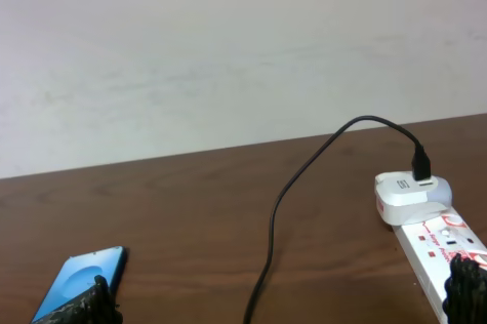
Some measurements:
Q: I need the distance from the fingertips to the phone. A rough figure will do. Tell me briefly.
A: The phone sits 35cm from the gripper's fingertips.
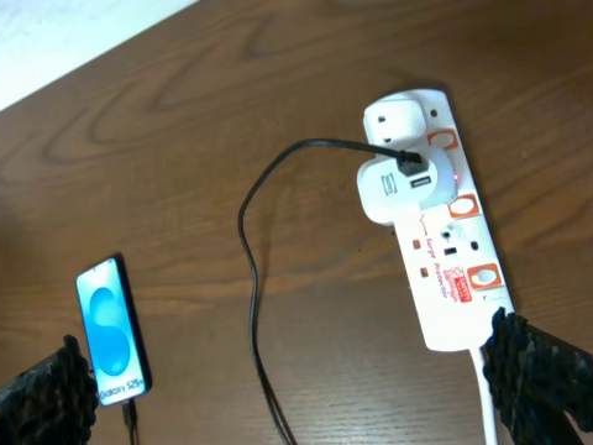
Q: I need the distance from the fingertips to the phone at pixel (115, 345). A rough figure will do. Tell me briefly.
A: The phone at pixel (115, 345) sits 41cm from the gripper's fingertips.
